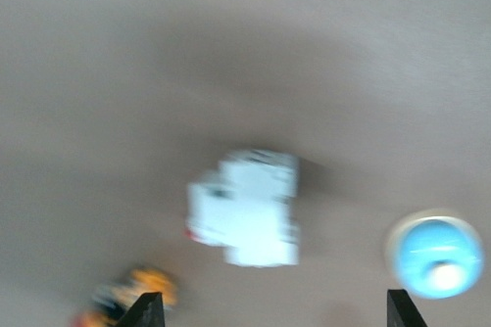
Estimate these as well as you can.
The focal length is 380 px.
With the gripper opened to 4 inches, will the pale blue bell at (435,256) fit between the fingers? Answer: Yes
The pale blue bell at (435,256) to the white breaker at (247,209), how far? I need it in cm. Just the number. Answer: 13.5
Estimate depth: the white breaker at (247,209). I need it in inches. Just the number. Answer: 10.3
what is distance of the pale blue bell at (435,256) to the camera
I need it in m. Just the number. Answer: 0.263
